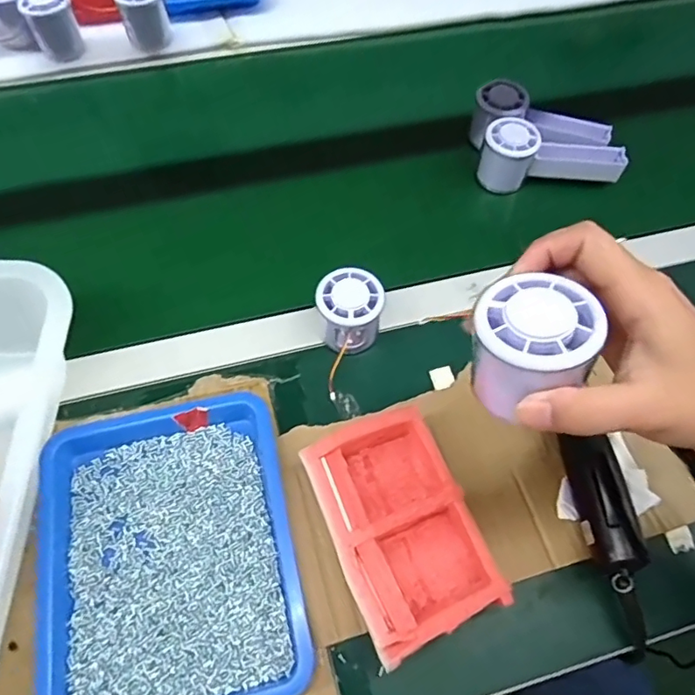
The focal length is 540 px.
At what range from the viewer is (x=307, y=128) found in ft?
3.86

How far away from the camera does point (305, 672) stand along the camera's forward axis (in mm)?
350

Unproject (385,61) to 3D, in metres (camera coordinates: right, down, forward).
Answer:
(0.071, -0.532, 1.005)

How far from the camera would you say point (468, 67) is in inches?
36.97

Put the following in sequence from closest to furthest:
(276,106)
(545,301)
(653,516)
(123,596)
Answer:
(545,301) < (123,596) < (653,516) < (276,106)

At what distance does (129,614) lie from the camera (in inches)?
14.89

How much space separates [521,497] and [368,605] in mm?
154

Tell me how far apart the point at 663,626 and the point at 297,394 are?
0.35 metres

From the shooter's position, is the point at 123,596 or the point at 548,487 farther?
the point at 548,487

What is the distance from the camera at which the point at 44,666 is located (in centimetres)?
34.9

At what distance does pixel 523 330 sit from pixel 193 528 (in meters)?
0.29

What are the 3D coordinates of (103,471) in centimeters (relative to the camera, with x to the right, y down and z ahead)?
(-19.4, 9.9, 43.0)

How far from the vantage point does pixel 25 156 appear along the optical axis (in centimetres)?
85.7

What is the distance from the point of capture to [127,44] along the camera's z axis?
27.29 inches

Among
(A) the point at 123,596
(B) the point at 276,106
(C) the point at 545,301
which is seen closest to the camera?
(C) the point at 545,301

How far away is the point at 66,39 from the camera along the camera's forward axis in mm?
661

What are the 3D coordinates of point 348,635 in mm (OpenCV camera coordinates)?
(1, 203, 378)

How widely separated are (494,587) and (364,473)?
122 millimetres

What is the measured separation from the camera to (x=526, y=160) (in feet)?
1.86

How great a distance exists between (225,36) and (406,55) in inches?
15.77

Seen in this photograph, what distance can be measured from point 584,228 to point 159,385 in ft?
1.22

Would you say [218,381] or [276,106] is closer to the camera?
[218,381]
